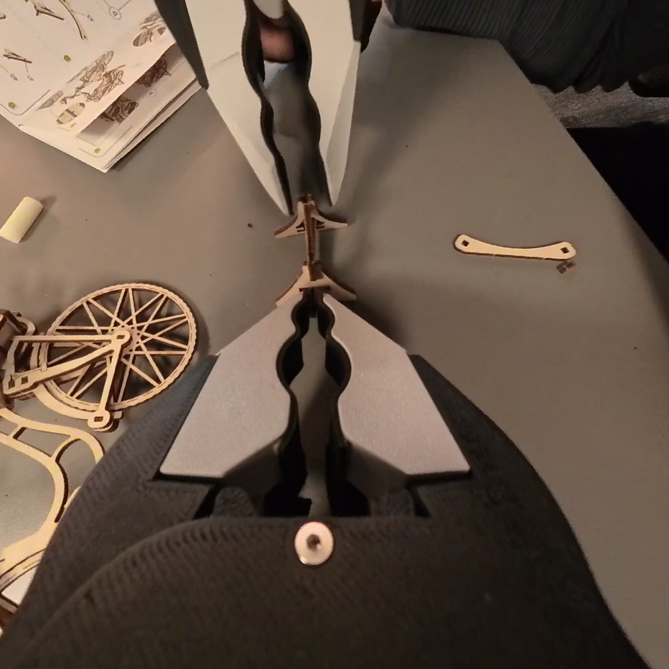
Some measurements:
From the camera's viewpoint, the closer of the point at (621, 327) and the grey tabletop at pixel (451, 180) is the point at (621, 327).
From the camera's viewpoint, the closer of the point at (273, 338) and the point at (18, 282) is the point at (273, 338).
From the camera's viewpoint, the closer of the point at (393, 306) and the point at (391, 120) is the point at (393, 306).
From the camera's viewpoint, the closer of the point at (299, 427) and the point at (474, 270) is the point at (299, 427).
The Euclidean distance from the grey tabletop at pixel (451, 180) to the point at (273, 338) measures fifteen centimetres.
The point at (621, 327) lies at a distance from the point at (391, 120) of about seventeen centimetres.
